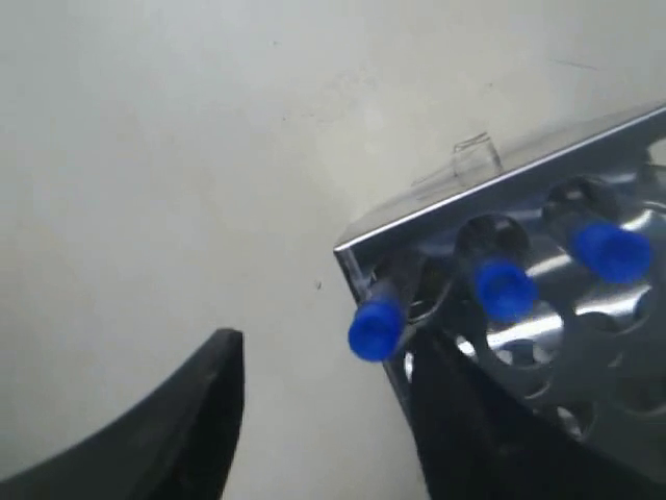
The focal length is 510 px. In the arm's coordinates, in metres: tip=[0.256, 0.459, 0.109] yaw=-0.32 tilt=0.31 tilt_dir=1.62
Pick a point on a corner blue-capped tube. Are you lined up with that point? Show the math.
Corner blue-capped tube: at (375, 328)
Spot straight below the gripper: (354, 283)
Offset right in the picture ≈ 0.010 m
Offset up in the picture ≈ 0.012 m (as if seen from straight overhead; perspective puts the point's pixel below the landing spot)
Picture right, in the arm's axes = (cos(yaw), sin(yaw)) = (cos(-0.32), sin(-0.32)) = (0.949, -0.315)
Picture up, in the arm's axes = (-sin(yaw), cos(yaw)) = (0.315, 0.949)
Move = offset right × picture right + offset up × picture up = 0.010 × (0.949, -0.315) + 0.012 × (0.315, 0.949) = (0.013, 0.008) m
New position = tip + move = (0.256, 0.459) + (0.013, 0.008) = (0.269, 0.467) m
Length of the move = √(0.013² + 0.008²) = 0.015 m
Lined up (within 0.02 m)? 0.015 < 0.02, so yes
